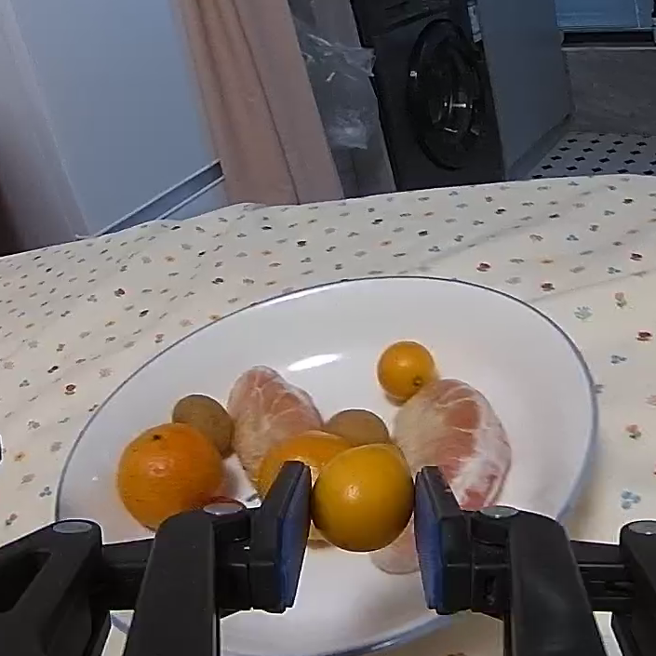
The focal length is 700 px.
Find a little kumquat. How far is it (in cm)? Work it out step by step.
Position in the image: (407, 368)
Endpoints: (381, 387), (426, 350)
Size in pixels = √((426 - 381)² + (387 - 350)²) = 58 px
Physical size ≈ 2.5 cm
Depth = focal length × physical size / size in pixels = 700 × 2.5 / 58 = 30.2 cm
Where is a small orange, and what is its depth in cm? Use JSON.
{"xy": [362, 497], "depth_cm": 12.9}
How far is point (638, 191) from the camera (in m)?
0.449
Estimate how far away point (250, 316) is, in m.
0.336
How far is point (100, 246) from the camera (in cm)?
59.8
